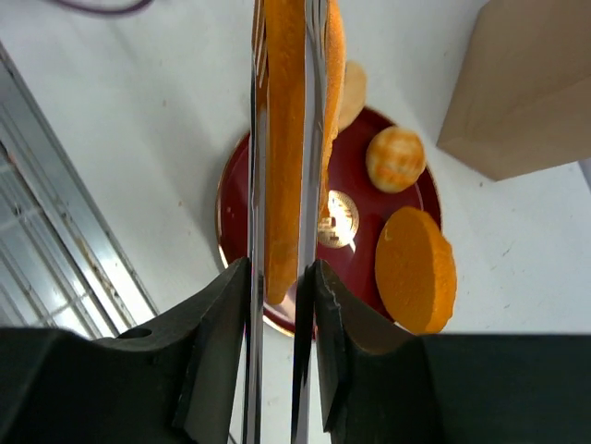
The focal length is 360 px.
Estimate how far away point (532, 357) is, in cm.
3.3
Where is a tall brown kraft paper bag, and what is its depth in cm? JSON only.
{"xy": [518, 119], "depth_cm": 41.1}
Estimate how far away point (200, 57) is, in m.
0.43
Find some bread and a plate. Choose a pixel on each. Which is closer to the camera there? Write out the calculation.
Bread: pixel (416, 267), depth ~ 41.8 cm
Plate: pixel (360, 208), depth ~ 47.8 cm
Compare the depths: 41.8 < 47.8
Closer to the camera: bread
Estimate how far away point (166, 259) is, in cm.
40.0
